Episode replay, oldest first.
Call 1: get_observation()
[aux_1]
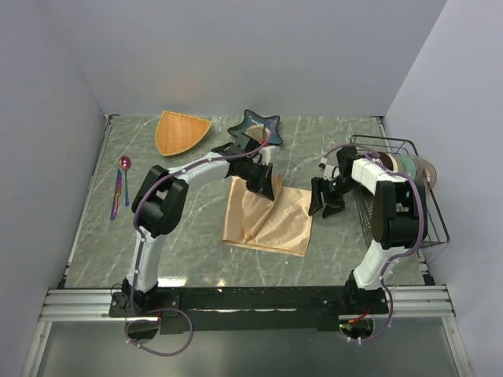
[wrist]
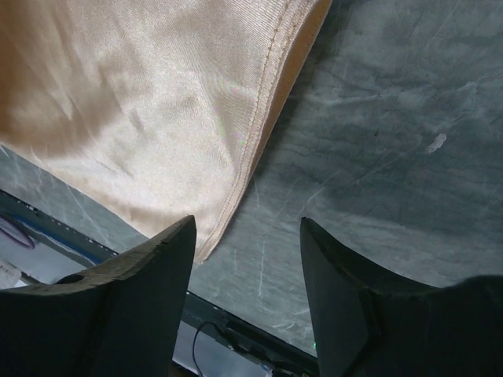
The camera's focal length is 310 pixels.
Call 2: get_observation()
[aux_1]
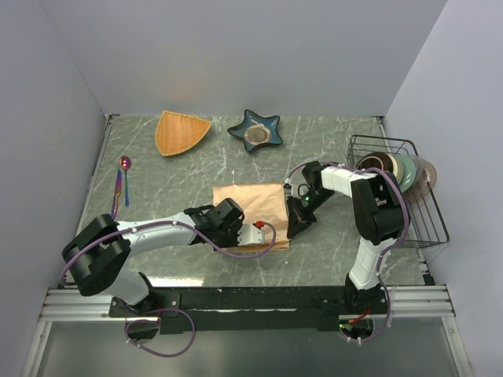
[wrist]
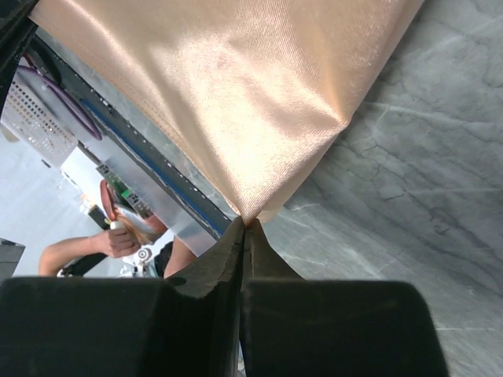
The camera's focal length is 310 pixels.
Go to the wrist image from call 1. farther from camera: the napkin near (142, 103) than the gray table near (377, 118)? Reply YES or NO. YES.
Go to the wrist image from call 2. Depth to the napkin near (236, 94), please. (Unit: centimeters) Approximately 12.5 cm.
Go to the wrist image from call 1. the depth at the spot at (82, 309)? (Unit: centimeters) Close to 5.6 cm.
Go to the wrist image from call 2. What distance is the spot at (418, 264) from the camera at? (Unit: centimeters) Depth: 12.9 cm.
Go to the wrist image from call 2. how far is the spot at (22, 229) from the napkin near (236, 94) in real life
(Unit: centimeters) Estimated: 305.9 cm.
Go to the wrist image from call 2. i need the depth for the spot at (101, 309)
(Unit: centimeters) Around 3.2 cm.
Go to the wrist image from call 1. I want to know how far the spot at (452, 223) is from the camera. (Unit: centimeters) The depth is 13.2 cm.
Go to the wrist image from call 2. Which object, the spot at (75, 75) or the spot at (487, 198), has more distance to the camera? The spot at (75, 75), it's more distant.
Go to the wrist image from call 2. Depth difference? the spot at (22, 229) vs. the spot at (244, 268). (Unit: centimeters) Looks like 239.9 cm.
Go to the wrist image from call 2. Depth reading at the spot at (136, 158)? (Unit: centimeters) It's about 40.8 cm away.
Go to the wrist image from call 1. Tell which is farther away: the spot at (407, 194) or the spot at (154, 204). The farther one is the spot at (154, 204).
